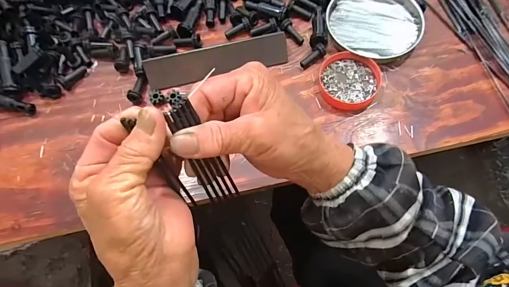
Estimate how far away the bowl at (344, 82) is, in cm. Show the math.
Edge pixels: (318, 82), (381, 82)
Actual size: about 8.3 cm
Apparent size = 381 - 318 = 63 px
Focal length: about 310 px
Distance = focal length * actual size / apparent size = 310 * 8.3 / 63 = 40.8 cm
